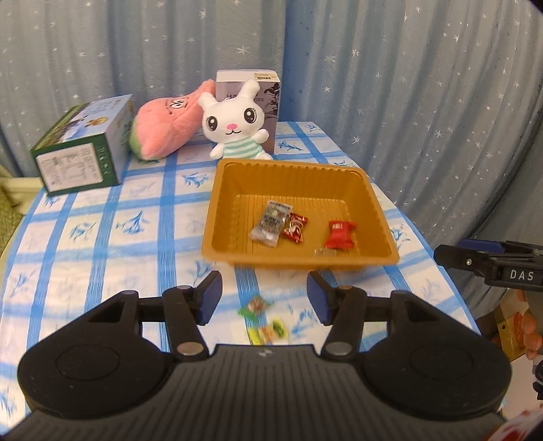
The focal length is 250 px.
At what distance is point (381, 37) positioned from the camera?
556 millimetres

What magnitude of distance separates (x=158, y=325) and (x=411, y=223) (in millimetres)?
493

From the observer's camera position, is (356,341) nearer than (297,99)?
Yes

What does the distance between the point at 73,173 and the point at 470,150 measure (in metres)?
1.377

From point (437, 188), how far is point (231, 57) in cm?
104.5

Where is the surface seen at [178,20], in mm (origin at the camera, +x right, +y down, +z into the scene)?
(-251, -564, 542)

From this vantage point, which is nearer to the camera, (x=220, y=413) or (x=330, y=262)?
(x=220, y=413)

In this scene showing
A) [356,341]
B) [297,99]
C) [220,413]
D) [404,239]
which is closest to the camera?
[220,413]

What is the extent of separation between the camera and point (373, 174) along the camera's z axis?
854mm

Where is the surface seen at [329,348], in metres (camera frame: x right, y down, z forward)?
(0.018, 0.036, 0.061)

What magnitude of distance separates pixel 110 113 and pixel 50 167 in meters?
0.183

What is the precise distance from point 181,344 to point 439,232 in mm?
1422

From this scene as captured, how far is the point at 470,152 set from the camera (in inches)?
32.21

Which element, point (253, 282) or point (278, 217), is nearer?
point (253, 282)

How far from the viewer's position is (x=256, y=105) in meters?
0.459

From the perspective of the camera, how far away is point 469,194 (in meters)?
0.919

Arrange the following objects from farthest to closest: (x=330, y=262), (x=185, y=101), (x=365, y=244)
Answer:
(x=185, y=101), (x=365, y=244), (x=330, y=262)

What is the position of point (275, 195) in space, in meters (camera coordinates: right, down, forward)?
(0.019, -0.037, 0.477)

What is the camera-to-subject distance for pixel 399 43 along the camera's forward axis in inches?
21.41

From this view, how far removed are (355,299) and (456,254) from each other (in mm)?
155

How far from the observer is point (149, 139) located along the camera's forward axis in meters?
0.470

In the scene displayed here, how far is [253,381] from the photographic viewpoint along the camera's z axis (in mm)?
49

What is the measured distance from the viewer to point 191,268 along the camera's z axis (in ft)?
1.186
